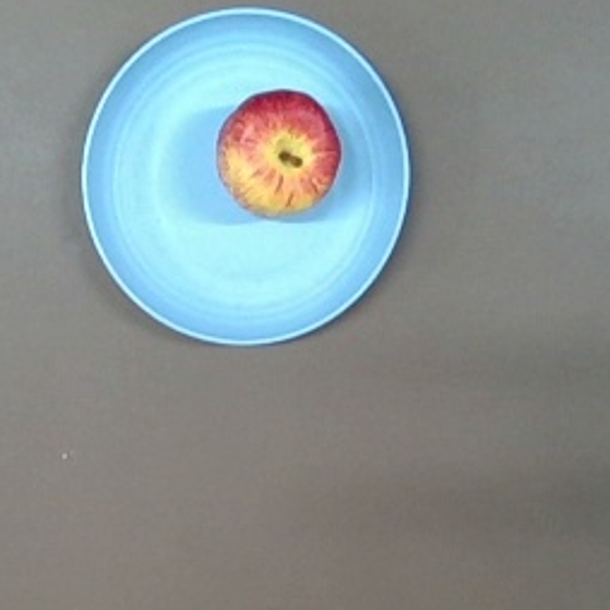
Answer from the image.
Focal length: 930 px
Which would take more copies to span the length of a table: the apple or the blue plate at pixel (x=222, y=272)? -> the apple
When resizing the outline of the apple to match the blue plate at pixel (x=222, y=272), would a scale factor below 1 be an error? -> yes
